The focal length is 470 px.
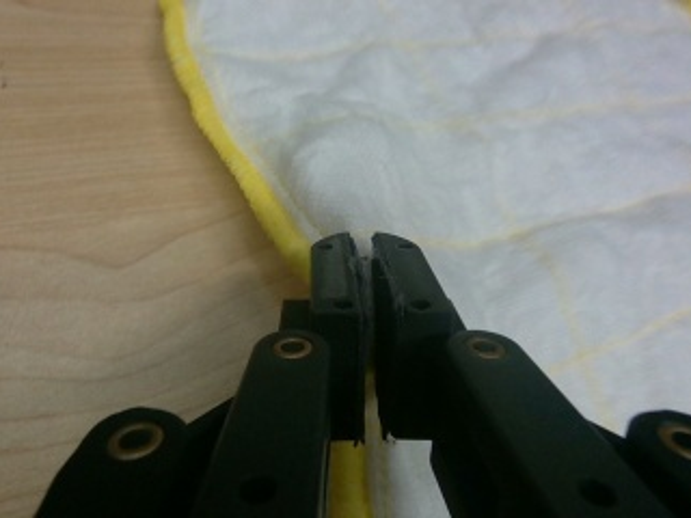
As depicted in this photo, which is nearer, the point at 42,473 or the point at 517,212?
the point at 42,473

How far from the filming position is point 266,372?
66mm

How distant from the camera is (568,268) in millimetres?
157

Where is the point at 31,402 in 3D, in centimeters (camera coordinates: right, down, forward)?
(-7.1, 3.2, 10.1)

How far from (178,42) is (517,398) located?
0.154 meters

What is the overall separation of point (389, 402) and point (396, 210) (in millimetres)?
69

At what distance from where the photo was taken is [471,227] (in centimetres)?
15.5

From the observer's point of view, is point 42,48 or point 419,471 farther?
point 42,48

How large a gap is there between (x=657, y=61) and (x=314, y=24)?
0.168 meters

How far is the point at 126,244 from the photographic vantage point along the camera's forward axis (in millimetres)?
124

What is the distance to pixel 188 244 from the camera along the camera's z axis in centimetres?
12.8

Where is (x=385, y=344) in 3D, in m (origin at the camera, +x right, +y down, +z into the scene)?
(0.007, 0.015, 0.085)

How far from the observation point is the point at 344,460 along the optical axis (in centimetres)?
9.2

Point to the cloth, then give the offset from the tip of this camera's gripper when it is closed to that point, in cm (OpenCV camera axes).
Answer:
[508,130], offset (5.9, -5.6, 6.8)

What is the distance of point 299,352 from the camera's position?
0.073 metres

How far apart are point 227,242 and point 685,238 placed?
16.2 cm

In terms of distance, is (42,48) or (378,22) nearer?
(42,48)

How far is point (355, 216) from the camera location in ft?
0.401
